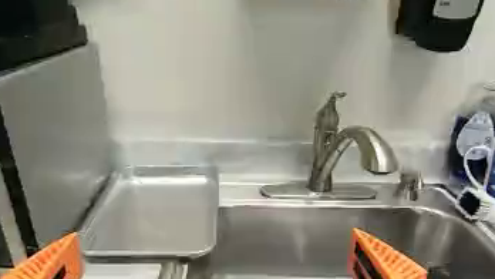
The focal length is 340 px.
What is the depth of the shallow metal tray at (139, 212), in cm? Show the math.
Physical size ≈ 25.7 cm
Edges: (93, 212), (216, 212)
Size in pixels = 216 − 93 = 123 px
Distance = focal length × physical size ÷ size in pixels = 340 × 25.7 ÷ 123 = 71.0 cm
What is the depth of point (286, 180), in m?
0.819
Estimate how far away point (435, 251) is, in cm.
70.8
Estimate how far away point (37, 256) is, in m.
0.150
